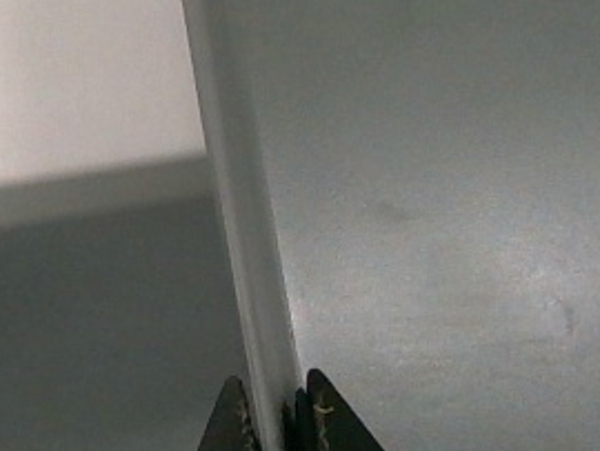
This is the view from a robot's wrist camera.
Say the depth of point (370, 221). I need it in meters. Roughly is fine. Leave out the unit.
0.12
Say the depth of point (458, 1). I need it in meters. Roughly is fine. Leave out the unit.
0.13
Say the depth of point (558, 112). I need it in meters. Roughly is fine. Leave out the unit.
0.13
Say the depth of point (572, 314). I need it in meters. Roughly is fine. Leave out the unit.
0.12
Say the depth of point (278, 318). I need it in meters. Roughly is fine. Leave out the unit.
0.10
Say the depth of point (298, 109). I need it in meters. Roughly is fine. Leave out the unit.
0.12
For this image, determine the depth of point (352, 429). I need it in meters. Roughly is fine. Leave out the unit.
0.09
